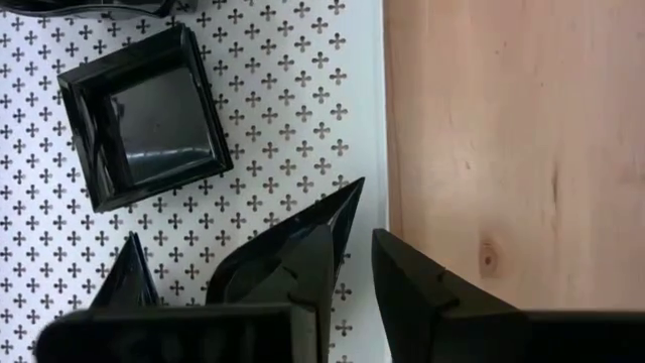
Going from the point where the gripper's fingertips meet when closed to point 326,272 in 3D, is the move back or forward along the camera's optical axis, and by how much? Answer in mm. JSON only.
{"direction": "back", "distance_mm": 34}

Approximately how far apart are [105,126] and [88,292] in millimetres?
84

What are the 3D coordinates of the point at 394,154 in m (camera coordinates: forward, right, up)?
(0.144, 0.031, 0.013)

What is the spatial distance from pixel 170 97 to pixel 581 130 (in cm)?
17.7

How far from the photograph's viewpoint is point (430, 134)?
0.14 m

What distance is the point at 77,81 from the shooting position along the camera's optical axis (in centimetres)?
14.5

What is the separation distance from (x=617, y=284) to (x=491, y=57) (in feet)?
0.35

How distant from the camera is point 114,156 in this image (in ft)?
0.49

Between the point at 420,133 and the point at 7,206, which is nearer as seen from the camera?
the point at 420,133

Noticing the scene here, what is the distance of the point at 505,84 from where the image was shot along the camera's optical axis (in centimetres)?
13.8

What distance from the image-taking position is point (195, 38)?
0.15m

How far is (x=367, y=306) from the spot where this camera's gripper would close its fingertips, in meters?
0.05

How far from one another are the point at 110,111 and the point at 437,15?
0.15 m

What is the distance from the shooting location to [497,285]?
0.14 m

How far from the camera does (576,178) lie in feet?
0.44

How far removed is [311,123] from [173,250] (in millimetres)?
90

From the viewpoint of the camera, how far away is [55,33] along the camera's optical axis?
6.50 inches

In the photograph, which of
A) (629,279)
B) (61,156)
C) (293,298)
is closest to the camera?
(293,298)

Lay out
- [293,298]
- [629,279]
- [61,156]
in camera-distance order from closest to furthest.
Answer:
[293,298], [629,279], [61,156]

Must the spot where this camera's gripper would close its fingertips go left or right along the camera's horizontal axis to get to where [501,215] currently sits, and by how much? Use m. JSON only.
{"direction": "right", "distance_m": 0.065}

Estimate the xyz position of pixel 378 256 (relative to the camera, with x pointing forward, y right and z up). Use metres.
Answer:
(0.092, 0.015, -0.020)

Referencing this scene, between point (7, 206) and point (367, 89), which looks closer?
point (367, 89)

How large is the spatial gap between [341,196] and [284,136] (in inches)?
1.50

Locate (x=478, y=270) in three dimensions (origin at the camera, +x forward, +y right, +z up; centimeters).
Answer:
(13.9, 6.6, -3.7)

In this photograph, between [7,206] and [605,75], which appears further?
[7,206]

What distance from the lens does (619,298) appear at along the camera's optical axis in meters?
0.13

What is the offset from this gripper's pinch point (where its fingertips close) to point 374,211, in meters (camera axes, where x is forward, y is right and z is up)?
(0.033, 0.011, 0.007)
